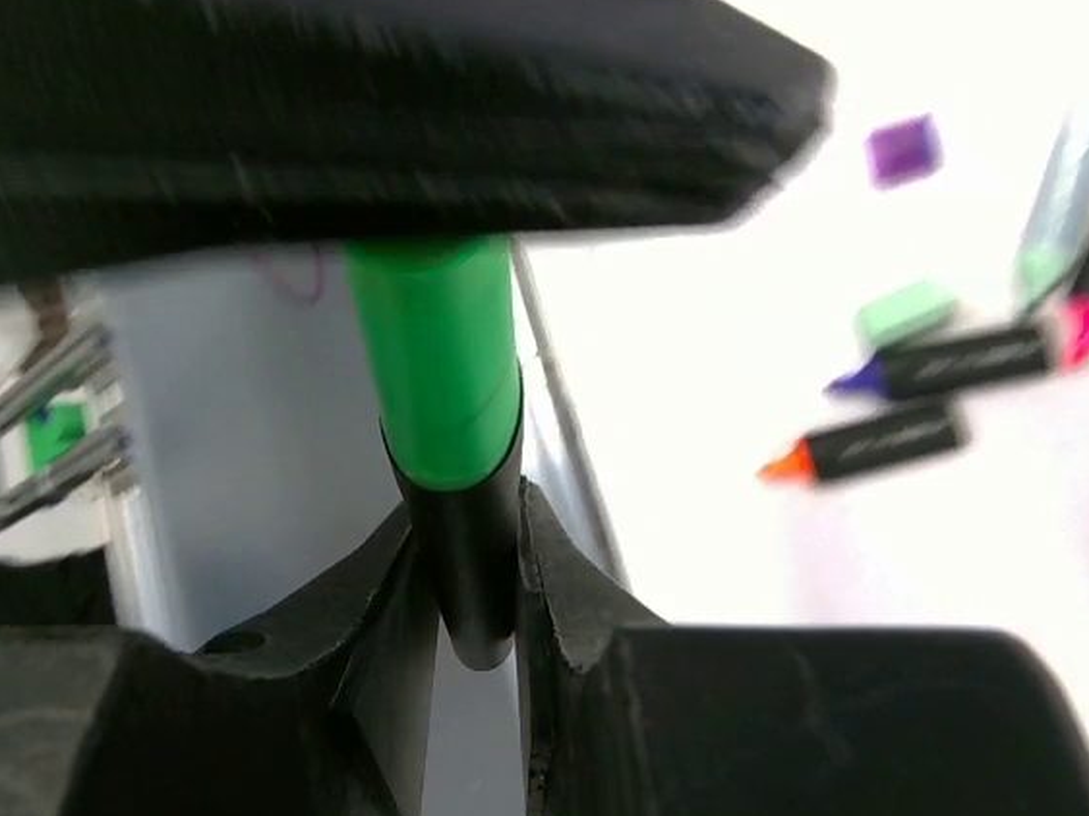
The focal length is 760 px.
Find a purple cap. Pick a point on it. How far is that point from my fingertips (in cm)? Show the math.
Where the fingertips would meet: at (476, 498), depth ~ 14.9 cm
Purple cap: at (900, 147), depth ~ 37.4 cm
Forward = object depth - fingertip depth = 37.4 - 14.9 = 22.5 cm
Right of the fingertips ~ 20.2 cm
Down from the fingertips ~ -14.5 cm
Straight-line distance = sqrt(forward**2 + right**2 + down**2) = sqrt(22.5**2 + 20.2**2 + (-14.5)**2) = 33.5 cm
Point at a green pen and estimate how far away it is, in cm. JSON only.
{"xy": [472, 563], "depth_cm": 10.9}
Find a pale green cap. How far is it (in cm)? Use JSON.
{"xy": [906, 314], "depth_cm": 36.9}
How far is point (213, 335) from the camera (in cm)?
72.3
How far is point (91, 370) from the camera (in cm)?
84.5
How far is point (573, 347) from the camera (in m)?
0.495
